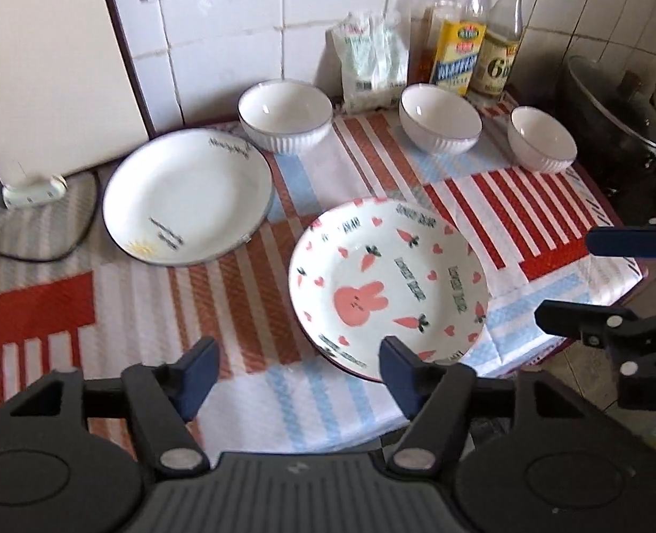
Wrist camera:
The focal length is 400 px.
[INFO] the spot at pixel <327, 223> or the spot at pixel <378, 26> farther away: the spot at pixel <378, 26>
[INFO] the spot at pixel <577, 17> depth value: 54.1 cm
[INFO] the spot at pixel <505, 172> vs the spot at pixel <42, 312> farther: the spot at pixel <505, 172>
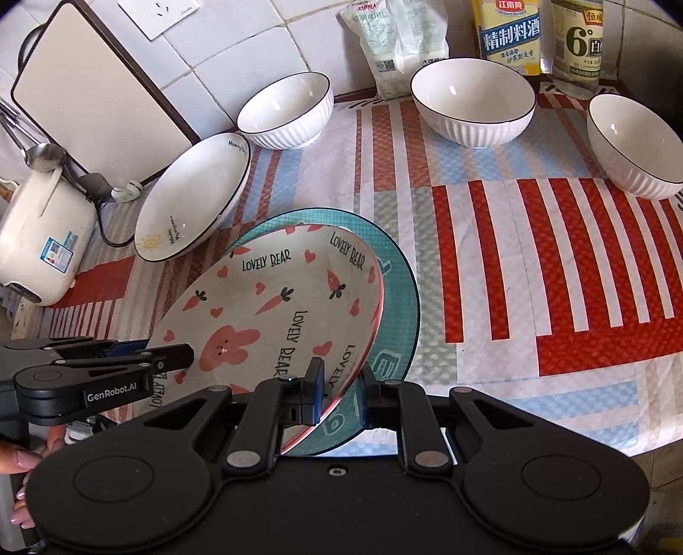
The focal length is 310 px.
[INFO] the spot at pixel <223, 468> or the spot at pixel <237, 194> farther away: the spot at pixel <237, 194>
[INFO] the spot at pixel <158, 176> depth value: 46.0 cm
[INFO] the spot at pixel <166, 80> vs the spot at pixel <412, 170> farther: the spot at pixel <166, 80>
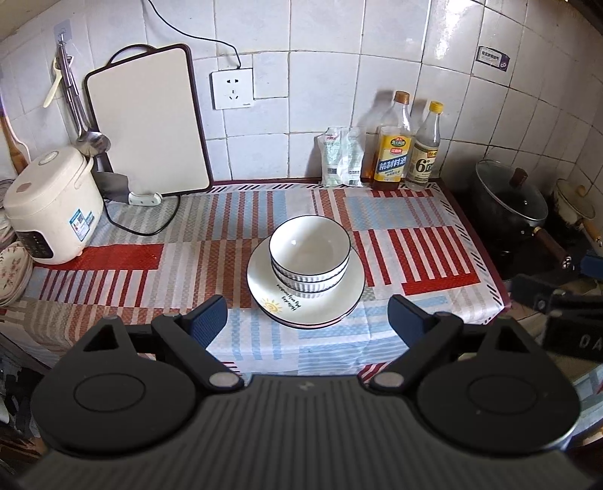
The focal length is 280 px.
[INFO] the spot at pixel <320, 17> or the spot at pixel <329, 274> farther away: the spot at pixel <320, 17>
[INFO] the spot at pixel <417, 64> depth value: 51.4 cm
[INFO] the spot at pixel <184, 363> vs the spot at pixel <257, 354> farther: the spot at pixel <257, 354>
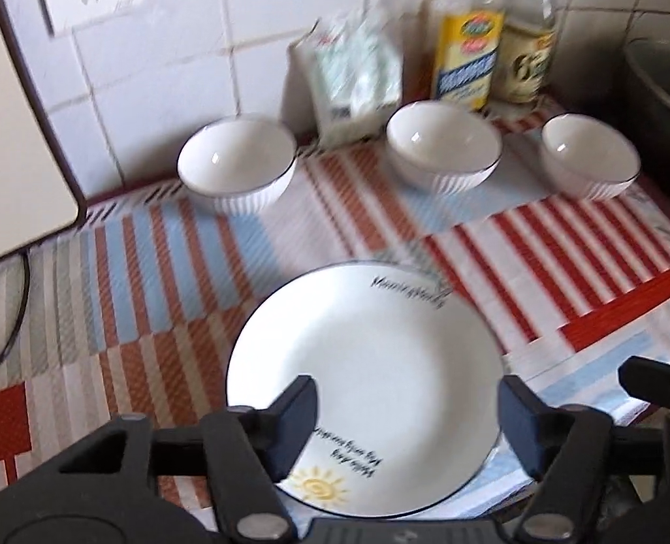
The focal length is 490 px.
[INFO] the spot at pixel <74, 0> or the spot at pixel <40, 505> farther away: the spot at pixel <74, 0>
[INFO] the spot at pixel <529, 298> depth value: 42.2 cm
[INFO] the spot at pixel <49, 438> vs the spot at pixel <520, 160> farther: the spot at pixel <520, 160>
